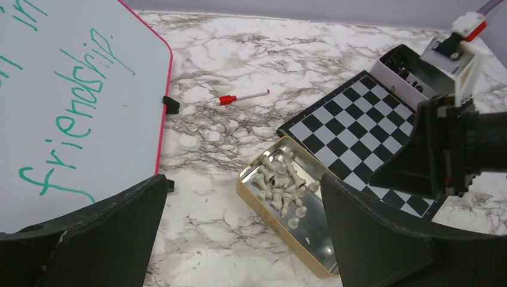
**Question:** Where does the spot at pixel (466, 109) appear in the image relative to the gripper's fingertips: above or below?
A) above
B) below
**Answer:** A

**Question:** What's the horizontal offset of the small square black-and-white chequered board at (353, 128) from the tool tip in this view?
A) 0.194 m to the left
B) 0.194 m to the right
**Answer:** B

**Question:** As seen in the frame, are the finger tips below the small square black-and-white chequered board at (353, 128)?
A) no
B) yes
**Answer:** B

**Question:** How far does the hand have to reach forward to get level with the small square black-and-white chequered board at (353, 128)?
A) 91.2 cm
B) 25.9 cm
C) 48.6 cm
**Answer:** B

